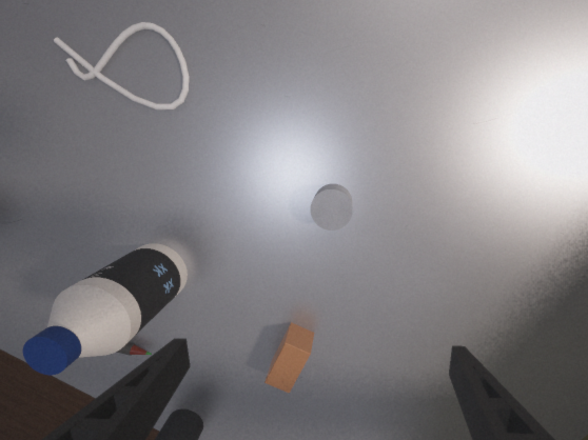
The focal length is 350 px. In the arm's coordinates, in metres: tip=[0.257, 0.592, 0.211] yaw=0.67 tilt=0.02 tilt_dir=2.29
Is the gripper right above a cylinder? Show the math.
Cylinder: at (332, 207)
Where the gripper would land: (337, 216)
Offset right in the image ≈ -0.004 m
Offset up in the image ≈ 0.007 m
Image right, in the arm's axes = (cos(yaw), sin(yaw)) = (cos(0.67), sin(0.67)) = (0.784, 0.621)
Image up, in the arm's axes = (-sin(yaw), cos(yaw)) = (-0.621, 0.784)
Move = offset right × image right + offset up × image up = -0.004 × (0.784, 0.621) + 0.007 × (-0.621, 0.784) = (-0.007, 0.003) m
New position = tip + move = (0.257, 0.592) + (-0.007, 0.003) = (0.250, 0.595) m
Distance to move = √((-0.007)² + 0.003²) = 0.008 m
Lined up (within 0.02 m)? 0.008 < 0.02, so yes
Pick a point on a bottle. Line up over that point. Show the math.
Bottle: at (106, 308)
Where the gripper would land: (337, 216)
Offset right in the image ≈ -0.171 m
Offset up in the image ≈ -0.056 m
Image right, in the arm's axes = (cos(yaw), sin(yaw)) = (cos(0.67), sin(0.67)) = (0.784, 0.621)
Image up, in the arm's axes = (-sin(yaw), cos(yaw)) = (-0.621, 0.784)
Move = offset right × image right + offset up × image up = -0.171 × (0.784, 0.621) + (-0.056) × (-0.621, 0.784) = (-0.099, -0.150) m
New position = tip + move = (0.257, 0.592) + (-0.099, -0.150) = (0.158, 0.442) m
Distance to move = √((-0.099)² + (-0.150)²) = 0.180 m
Lined up to begin with (within 0.02 m)? 0.180 ≥ 0.02, so no
